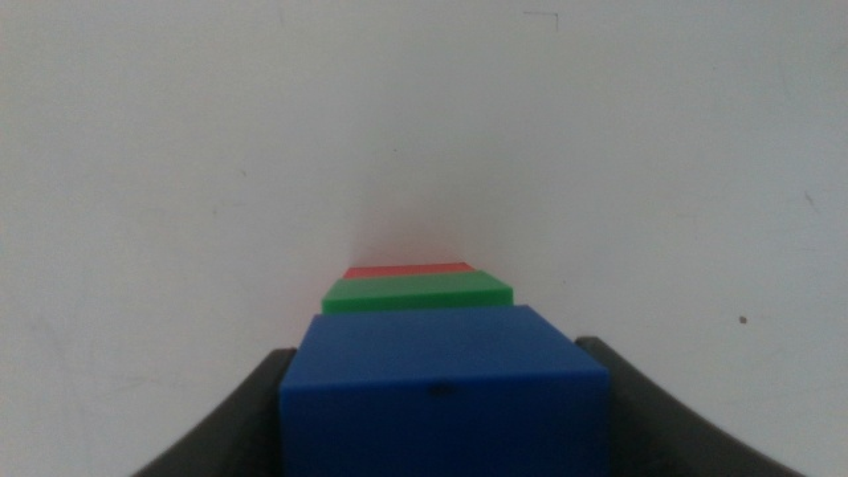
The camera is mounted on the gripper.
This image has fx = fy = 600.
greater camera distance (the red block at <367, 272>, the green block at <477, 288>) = red block
